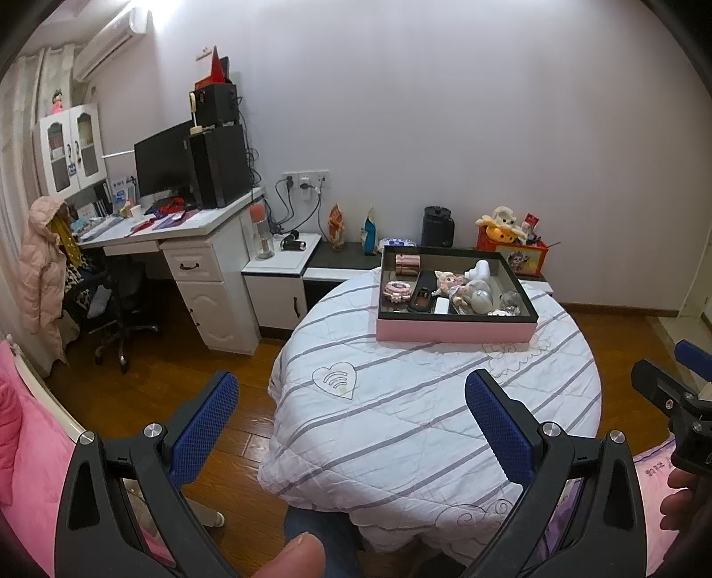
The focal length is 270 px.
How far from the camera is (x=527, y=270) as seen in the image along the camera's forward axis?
112.8cm

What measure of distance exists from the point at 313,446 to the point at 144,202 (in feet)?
6.373

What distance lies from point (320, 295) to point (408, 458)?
102.5 cm

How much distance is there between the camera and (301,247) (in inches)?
51.65

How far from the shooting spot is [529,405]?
31.1 centimetres

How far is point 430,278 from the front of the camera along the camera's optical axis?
56.6 cm

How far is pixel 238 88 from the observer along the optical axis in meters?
1.036

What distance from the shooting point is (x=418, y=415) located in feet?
1.077

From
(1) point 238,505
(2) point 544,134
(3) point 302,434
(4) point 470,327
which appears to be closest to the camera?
(3) point 302,434

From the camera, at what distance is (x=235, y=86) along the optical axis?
956mm

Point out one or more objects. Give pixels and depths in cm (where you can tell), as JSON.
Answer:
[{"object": "white striped cloth", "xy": [423, 413], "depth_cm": 32.9}, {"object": "office chair", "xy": [111, 306]}]

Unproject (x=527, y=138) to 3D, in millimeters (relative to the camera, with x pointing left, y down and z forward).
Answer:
(-871, -754, 972)

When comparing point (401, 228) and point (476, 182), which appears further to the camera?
point (401, 228)

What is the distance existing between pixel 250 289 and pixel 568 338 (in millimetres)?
1262

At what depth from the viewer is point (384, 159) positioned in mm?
1196

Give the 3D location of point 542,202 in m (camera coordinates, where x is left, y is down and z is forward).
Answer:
(-1.029, -0.475, 1.134)

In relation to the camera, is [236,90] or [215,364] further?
[215,364]

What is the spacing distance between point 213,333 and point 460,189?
1.450m
